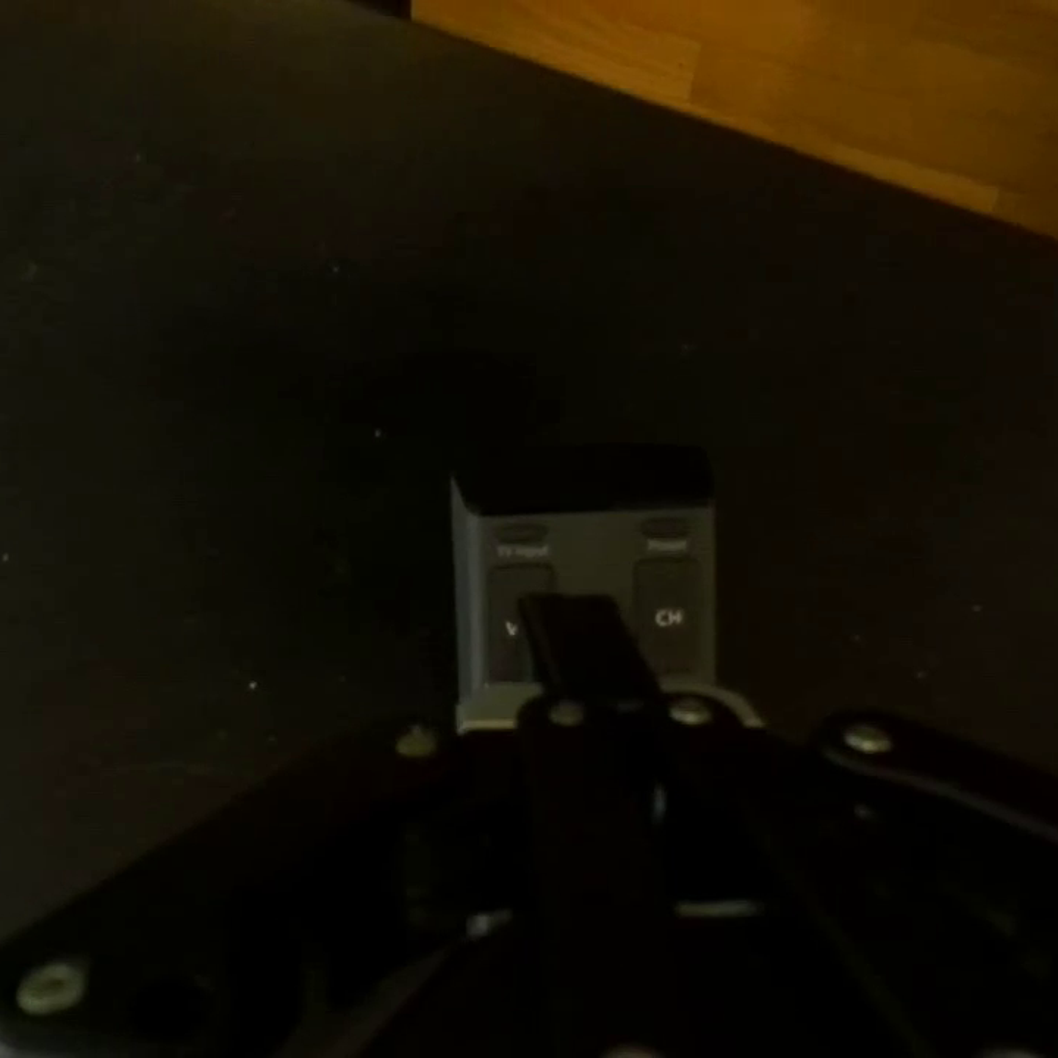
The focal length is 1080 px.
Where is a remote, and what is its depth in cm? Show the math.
Pixel: (600, 548)
Edges: (454, 589), (714, 580)
Span in the image = sqrt((714 - 454)**2 + (589 - 580)**2) = 260 px
Physical span ~ 4.7 cm
Depth = focal length * physical span / span in the image = 1080 * 4.7 / 260 = 19.5 cm
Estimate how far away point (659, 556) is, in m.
0.195
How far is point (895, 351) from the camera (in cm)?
20.4
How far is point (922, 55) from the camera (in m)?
1.260
